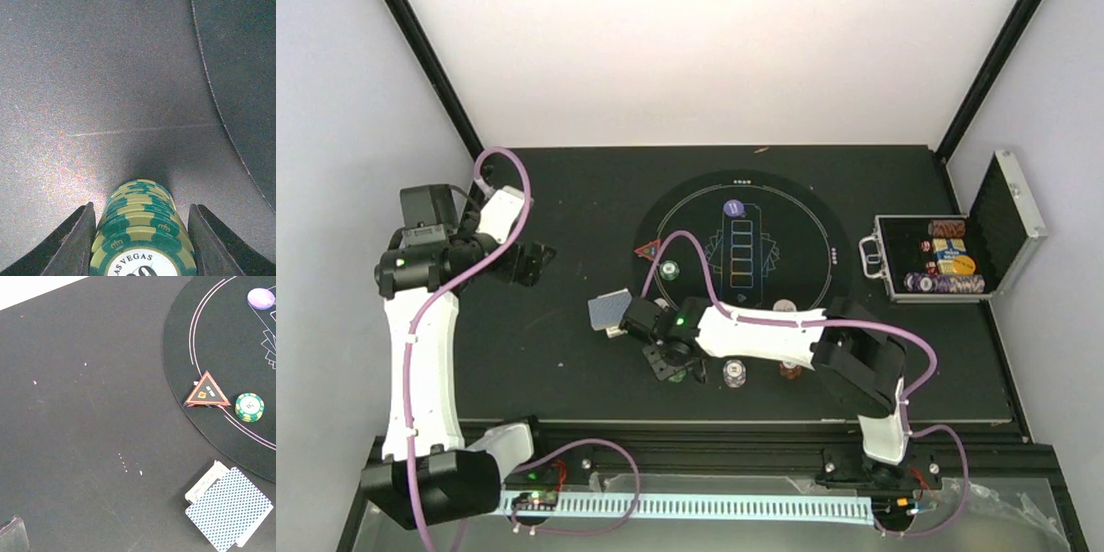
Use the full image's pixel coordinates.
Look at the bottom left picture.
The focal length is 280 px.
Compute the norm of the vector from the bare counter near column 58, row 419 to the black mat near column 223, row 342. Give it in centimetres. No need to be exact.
29 centimetres
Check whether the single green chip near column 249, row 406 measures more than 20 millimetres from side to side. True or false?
True
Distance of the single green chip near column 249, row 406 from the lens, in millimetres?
393 millimetres
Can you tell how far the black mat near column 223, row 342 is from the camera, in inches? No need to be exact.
18 inches
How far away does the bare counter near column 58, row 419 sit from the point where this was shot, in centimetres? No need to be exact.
41 centimetres
